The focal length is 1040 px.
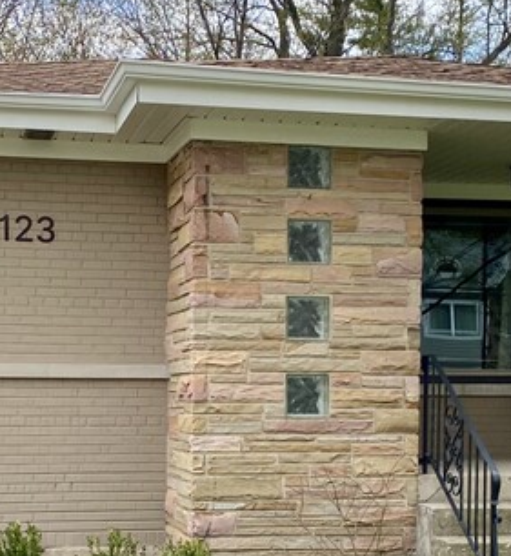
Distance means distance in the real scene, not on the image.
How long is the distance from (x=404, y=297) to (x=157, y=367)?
75.8 inches

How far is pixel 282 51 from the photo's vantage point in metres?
19.4

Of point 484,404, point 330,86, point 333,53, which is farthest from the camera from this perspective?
point 333,53

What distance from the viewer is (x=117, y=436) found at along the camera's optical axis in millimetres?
7697

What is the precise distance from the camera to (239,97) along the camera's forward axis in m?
6.52

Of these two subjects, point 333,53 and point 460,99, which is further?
point 333,53

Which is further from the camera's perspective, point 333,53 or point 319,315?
point 333,53

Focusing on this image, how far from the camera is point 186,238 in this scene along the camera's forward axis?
7.11 metres

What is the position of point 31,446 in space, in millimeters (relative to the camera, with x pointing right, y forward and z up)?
(-1644, 7554, -1237)

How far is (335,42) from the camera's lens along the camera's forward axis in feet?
61.7

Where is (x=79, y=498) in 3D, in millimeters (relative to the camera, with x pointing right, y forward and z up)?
(-1310, 7628, -1641)

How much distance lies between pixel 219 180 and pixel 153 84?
851mm

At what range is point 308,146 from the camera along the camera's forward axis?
7.06 meters

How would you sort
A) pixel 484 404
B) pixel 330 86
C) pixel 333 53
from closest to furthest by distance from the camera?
pixel 330 86
pixel 484 404
pixel 333 53

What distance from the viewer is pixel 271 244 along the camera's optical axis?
22.9 ft

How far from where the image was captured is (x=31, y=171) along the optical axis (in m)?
7.62

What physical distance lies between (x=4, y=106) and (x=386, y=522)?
386cm

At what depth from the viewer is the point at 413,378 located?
7190mm

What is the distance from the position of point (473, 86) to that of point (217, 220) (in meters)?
1.87

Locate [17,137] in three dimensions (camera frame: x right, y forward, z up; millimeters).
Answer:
(-1716, 7454, 1013)

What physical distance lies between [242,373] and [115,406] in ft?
4.21

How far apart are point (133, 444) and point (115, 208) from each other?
1780 mm
